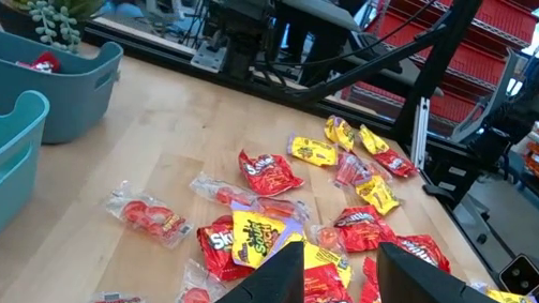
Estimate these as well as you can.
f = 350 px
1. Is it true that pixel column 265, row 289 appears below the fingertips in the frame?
Yes
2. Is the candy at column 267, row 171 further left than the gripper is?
Yes
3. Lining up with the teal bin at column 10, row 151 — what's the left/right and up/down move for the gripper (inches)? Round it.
Left: 8 inches, up: 0 inches
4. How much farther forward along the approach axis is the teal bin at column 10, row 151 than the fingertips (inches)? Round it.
4 inches
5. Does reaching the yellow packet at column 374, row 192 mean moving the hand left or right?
Right
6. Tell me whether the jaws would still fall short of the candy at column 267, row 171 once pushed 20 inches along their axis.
No
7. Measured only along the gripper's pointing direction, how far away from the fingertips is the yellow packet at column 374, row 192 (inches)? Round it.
14 inches
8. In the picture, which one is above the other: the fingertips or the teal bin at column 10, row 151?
The teal bin at column 10, row 151
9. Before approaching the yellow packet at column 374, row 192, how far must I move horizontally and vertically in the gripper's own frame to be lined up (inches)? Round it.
Right: 3 inches, down: 4 inches
